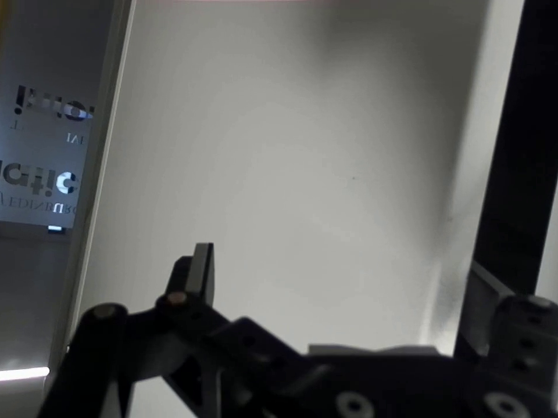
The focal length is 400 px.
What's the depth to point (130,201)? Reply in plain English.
Roughly 1.8 feet from the viewpoint.

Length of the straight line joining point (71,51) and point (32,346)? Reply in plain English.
Best guess: 3.7 feet.

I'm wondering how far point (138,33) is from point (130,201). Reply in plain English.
Around 0.9 feet, point to point.

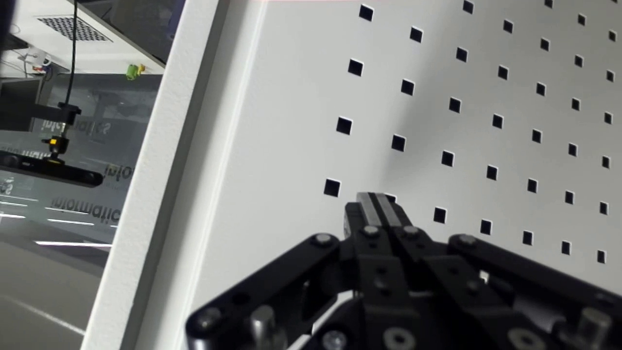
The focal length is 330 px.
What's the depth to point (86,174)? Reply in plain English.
Roughly 2.2 feet from the viewpoint.

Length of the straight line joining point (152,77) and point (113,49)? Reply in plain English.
Best guess: 1.5 feet.

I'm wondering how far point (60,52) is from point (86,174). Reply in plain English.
Around 6.3 feet, point to point.

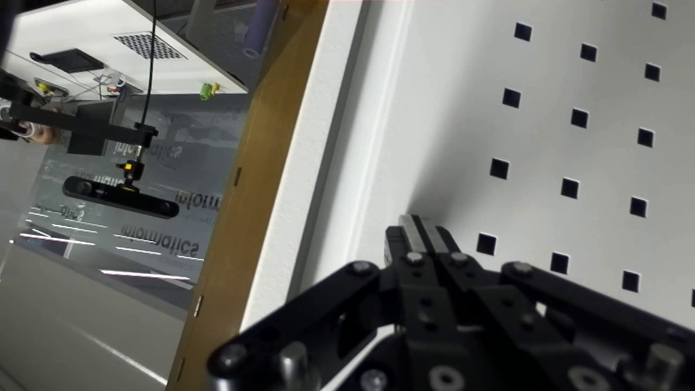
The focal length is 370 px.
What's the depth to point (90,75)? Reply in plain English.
Roughly 7.7 feet from the viewpoint.

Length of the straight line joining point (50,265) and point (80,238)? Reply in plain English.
Best guess: 1.3 feet.

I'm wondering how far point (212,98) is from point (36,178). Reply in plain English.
Around 7.2 feet, point to point.

